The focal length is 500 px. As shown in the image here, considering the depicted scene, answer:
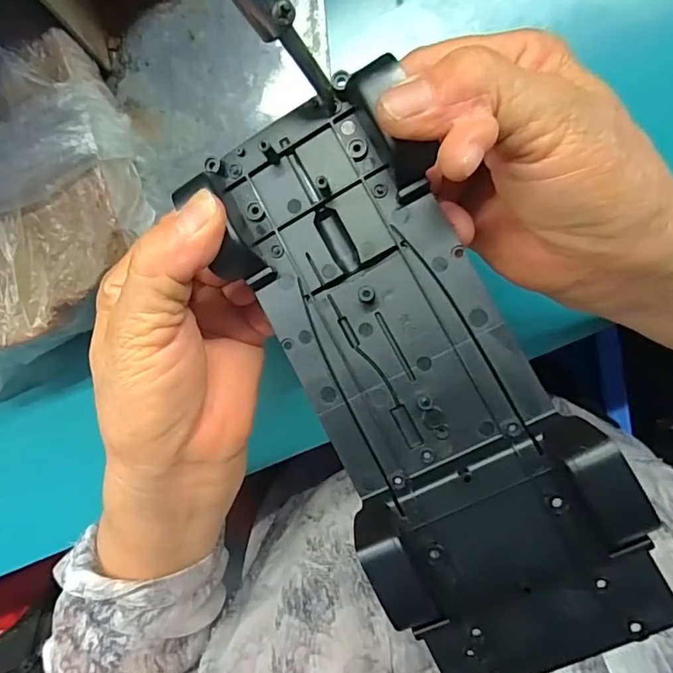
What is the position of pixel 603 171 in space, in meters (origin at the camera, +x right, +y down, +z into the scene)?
(0.076, -0.048, 0.157)

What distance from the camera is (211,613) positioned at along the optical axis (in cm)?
27.2

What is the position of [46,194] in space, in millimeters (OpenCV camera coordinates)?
(-129, -63, 209)

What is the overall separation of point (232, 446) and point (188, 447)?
2.0 cm

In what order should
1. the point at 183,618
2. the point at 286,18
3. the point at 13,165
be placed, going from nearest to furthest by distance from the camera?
the point at 286,18 < the point at 13,165 < the point at 183,618

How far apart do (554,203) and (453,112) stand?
0.044 m

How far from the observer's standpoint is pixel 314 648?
0.739 ft

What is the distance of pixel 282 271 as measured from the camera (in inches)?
6.96

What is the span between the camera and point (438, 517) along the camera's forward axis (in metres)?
0.167

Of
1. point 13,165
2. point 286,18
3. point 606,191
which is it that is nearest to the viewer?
point 286,18

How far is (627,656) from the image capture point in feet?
0.586

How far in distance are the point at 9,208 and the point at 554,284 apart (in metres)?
0.227

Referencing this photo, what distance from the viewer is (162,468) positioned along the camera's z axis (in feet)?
0.593

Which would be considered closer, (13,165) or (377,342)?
(377,342)

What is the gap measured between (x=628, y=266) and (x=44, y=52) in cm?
24.8

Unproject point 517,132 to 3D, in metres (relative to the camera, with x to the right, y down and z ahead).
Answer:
(0.050, -0.058, 0.151)

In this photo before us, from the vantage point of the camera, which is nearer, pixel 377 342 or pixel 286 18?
pixel 286 18

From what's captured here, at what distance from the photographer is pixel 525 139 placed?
0.499 ft

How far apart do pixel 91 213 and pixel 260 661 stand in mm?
220

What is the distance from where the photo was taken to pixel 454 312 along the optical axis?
0.171 meters

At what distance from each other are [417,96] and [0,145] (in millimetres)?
173

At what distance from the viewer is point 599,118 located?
0.512 ft

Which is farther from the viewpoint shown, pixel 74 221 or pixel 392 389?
pixel 74 221
